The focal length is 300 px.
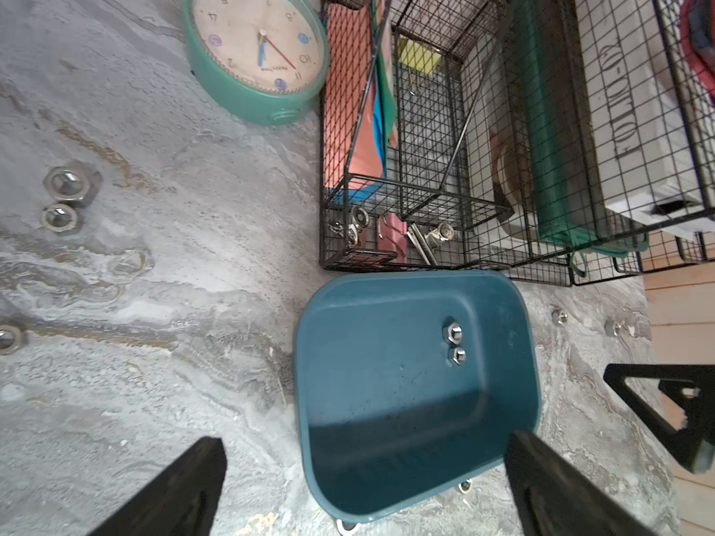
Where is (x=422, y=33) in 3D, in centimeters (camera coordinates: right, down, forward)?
(8.2, -27.5, 38.0)

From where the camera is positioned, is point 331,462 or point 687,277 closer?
point 331,462

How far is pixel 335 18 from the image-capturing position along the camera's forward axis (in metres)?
0.30

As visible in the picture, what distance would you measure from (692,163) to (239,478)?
0.38m

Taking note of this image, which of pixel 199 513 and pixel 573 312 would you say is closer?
pixel 199 513

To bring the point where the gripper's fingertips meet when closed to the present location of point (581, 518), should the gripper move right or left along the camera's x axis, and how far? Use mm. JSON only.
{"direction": "right", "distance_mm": 46}

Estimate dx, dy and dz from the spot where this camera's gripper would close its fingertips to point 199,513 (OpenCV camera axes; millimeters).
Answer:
(-46, 11, -12)

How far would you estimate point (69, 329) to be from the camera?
0.682 feet

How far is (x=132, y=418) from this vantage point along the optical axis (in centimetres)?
21.2

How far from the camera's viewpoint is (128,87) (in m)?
0.25

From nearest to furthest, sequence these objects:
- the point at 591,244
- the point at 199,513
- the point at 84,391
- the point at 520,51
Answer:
the point at 199,513
the point at 84,391
the point at 591,244
the point at 520,51

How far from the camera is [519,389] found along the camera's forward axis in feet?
0.98

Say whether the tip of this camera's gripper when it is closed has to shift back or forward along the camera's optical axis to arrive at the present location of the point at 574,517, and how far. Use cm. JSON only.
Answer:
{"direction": "back", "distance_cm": 3.0}

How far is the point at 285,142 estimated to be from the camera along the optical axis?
0.973 ft

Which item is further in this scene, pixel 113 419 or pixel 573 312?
pixel 573 312

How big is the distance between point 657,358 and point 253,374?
2.369 feet

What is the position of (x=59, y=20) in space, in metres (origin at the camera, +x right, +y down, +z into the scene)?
(-0.227, -0.177, 0.239)

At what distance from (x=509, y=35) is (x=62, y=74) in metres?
0.41

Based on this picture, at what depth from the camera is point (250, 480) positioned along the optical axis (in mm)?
234

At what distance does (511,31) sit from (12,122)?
44.4cm

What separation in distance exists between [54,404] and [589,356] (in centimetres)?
59.5

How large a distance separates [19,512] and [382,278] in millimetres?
265

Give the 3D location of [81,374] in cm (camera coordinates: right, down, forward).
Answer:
(-18.6, 6.7, 20.6)

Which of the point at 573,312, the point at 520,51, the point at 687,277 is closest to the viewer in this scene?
the point at 520,51

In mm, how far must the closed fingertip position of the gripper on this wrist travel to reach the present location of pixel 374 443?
208

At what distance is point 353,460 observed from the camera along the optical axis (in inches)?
10.40

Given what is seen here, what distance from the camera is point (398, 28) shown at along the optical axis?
373 mm
